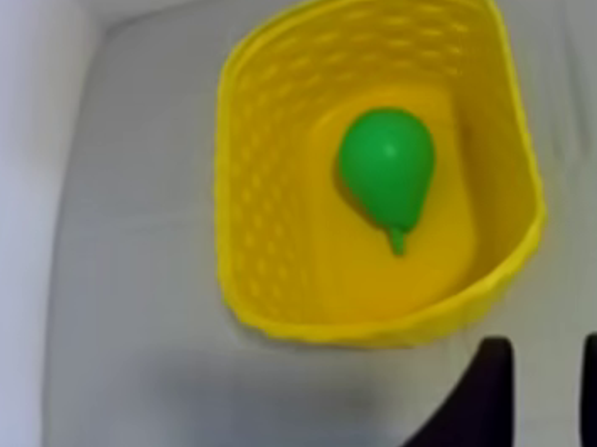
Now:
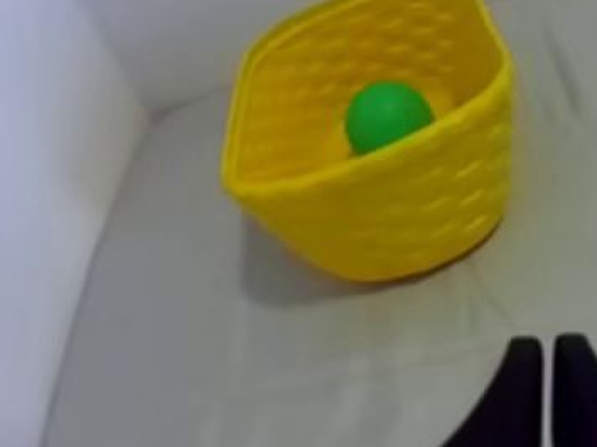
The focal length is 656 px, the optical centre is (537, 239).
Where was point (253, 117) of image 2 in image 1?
[237, 151]
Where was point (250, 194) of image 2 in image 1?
[260, 325]
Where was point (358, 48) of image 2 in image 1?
[353, 41]
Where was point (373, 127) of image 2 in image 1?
[373, 176]
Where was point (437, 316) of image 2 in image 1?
[432, 386]
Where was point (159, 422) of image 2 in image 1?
[163, 446]
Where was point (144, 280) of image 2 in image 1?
[118, 269]
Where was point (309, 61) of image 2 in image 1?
[296, 57]
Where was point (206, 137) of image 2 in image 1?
[168, 74]
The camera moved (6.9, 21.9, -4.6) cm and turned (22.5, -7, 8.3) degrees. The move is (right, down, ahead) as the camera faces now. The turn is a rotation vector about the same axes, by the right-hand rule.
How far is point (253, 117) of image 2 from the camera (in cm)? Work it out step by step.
Same point in image 1: (237, 151)
Lens distortion: too large to triangulate
Depth ≈ 45.2 cm
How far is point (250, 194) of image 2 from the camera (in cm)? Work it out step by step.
Same point in image 1: (260, 325)
Lens distortion: too large to triangulate
Depth ≈ 34.9 cm
